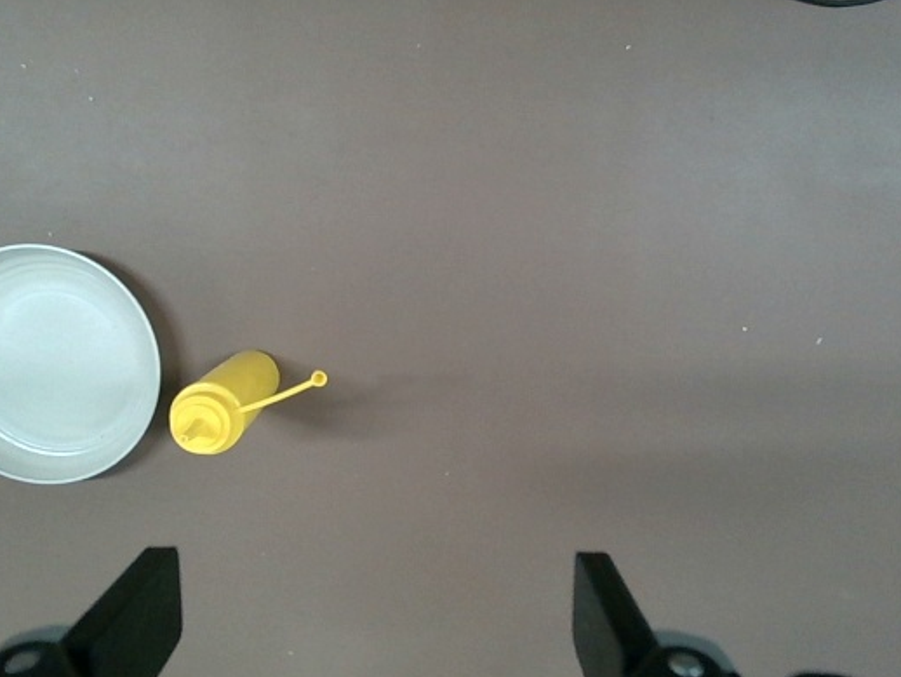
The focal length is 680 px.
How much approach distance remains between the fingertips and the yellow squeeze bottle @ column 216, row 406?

Approx. 263 mm.

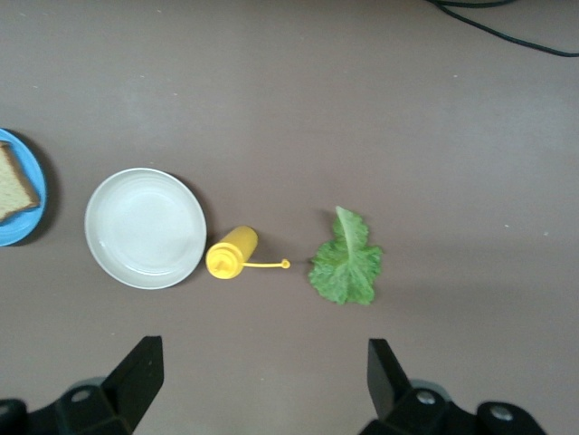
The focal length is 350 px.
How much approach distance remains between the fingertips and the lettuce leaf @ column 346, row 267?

Approx. 393 mm.

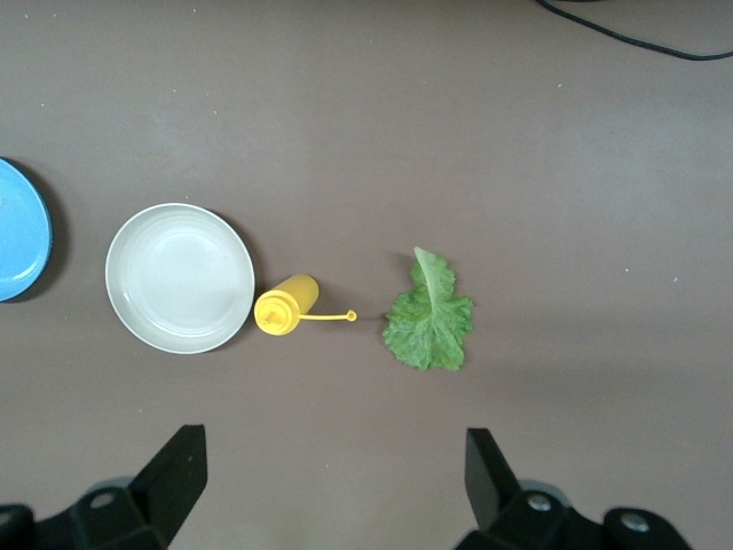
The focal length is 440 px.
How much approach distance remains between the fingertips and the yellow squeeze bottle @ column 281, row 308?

Approx. 283 mm.

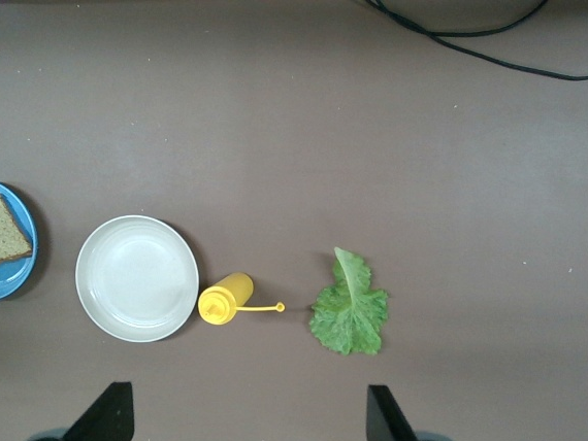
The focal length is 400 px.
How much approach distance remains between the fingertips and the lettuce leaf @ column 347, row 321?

Approx. 424 mm.

